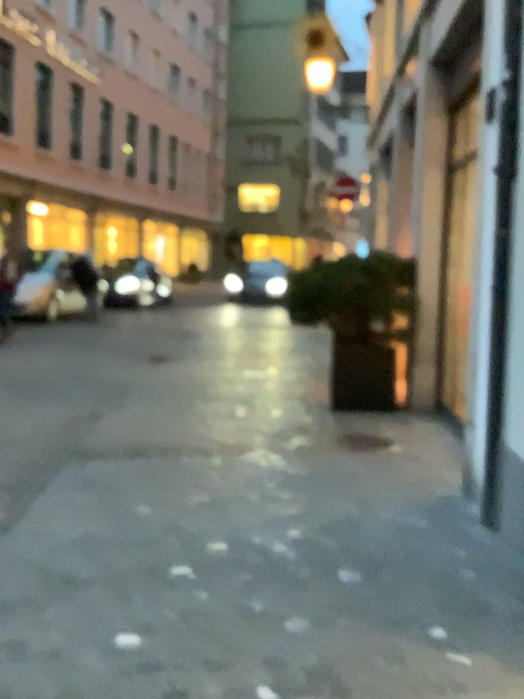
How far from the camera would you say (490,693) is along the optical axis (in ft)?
9.06

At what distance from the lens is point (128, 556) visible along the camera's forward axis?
404 cm

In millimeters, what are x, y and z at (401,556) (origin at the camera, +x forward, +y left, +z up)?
(4058, -610, -913)

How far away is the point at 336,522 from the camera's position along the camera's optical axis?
4.60 meters

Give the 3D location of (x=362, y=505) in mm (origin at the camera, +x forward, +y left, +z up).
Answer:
(4923, -536, -836)

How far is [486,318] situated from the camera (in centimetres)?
467

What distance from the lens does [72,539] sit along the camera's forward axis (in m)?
4.28

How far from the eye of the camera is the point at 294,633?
3.20 m

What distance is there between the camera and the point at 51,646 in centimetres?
308

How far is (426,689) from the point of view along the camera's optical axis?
279 centimetres

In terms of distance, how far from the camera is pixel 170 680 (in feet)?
9.32
